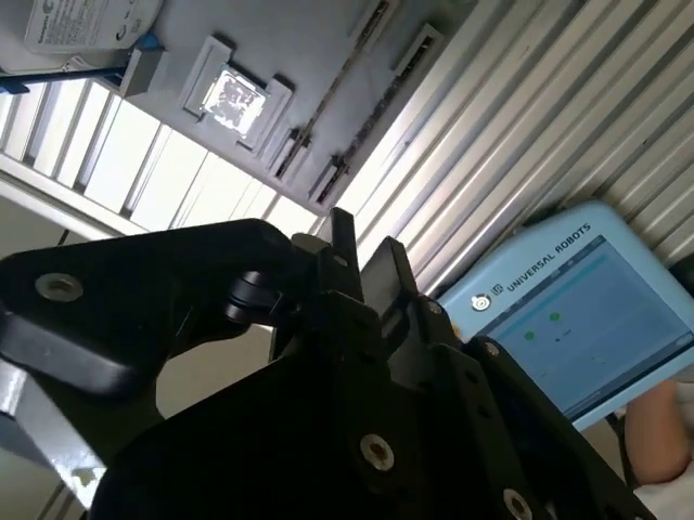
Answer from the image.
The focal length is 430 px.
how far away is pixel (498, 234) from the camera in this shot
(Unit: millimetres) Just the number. 370
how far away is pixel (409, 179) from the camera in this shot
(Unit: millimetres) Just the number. 346
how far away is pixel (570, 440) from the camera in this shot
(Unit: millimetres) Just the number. 88
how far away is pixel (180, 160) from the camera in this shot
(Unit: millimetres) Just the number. 337
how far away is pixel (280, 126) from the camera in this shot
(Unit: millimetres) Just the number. 314
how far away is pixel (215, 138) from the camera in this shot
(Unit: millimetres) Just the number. 318
